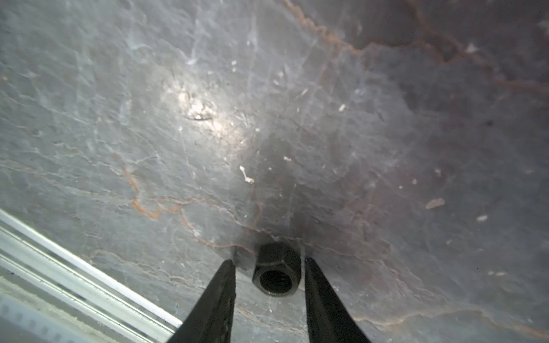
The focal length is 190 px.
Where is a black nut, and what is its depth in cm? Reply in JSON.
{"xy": [277, 273], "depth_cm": 8.9}
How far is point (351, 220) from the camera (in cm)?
8.2
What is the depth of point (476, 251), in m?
0.080
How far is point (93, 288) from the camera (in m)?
0.132
